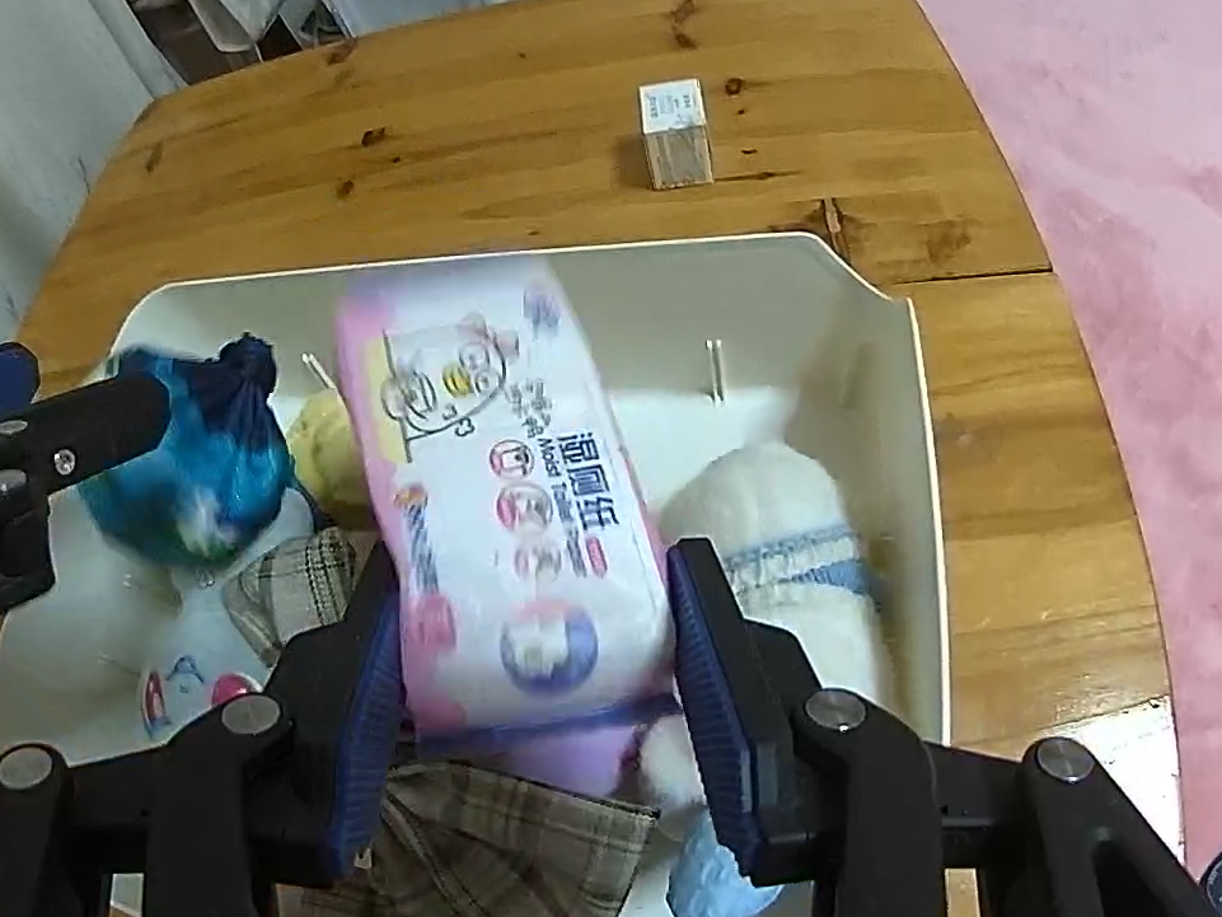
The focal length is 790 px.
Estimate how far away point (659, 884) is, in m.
0.20
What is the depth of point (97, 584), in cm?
27.6
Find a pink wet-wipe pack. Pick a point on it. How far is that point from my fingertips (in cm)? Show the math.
Where the fingertips would meet: pixel (550, 575), depth ≈ 12.9 cm
Pink wet-wipe pack: pixel (513, 515), depth ≈ 10.5 cm
Ahead = object depth − fingertip depth = 10.5 − 12.9 = -2.4 cm
Right of the fingertips ≈ -0.5 cm
Down from the fingertips ≈ -1.5 cm
Straight-line distance = √(ahead² + right² + down²) = √((-2.4)² + (-0.5)² + (-1.5)²) = 2.9 cm
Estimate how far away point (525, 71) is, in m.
0.48
